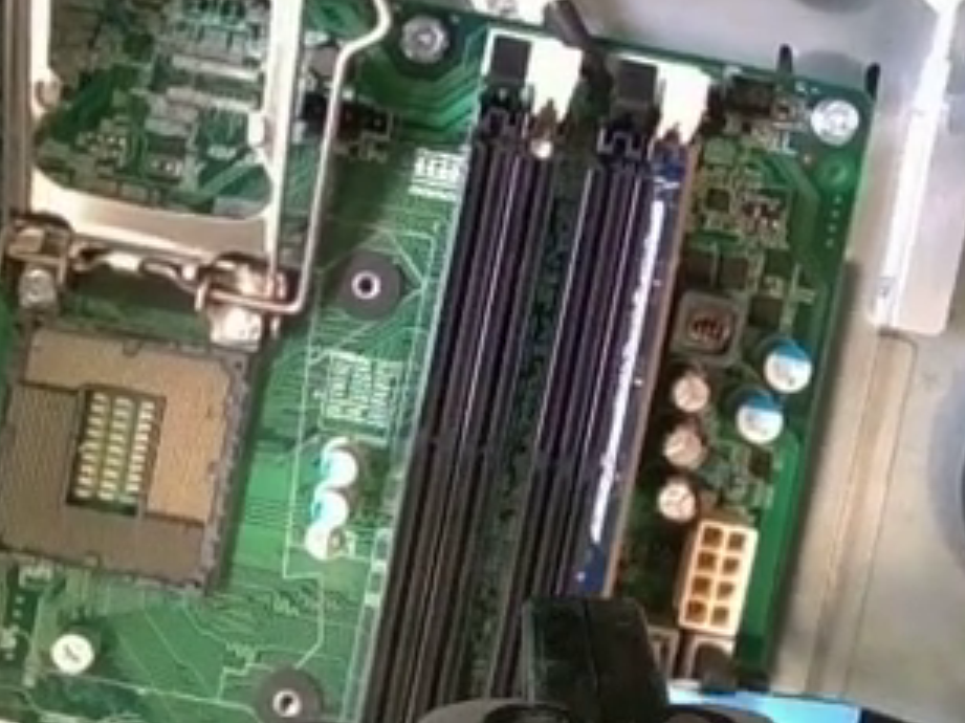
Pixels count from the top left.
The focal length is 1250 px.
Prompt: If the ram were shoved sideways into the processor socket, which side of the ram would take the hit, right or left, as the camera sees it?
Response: Left

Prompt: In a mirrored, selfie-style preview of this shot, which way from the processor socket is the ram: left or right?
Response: Left

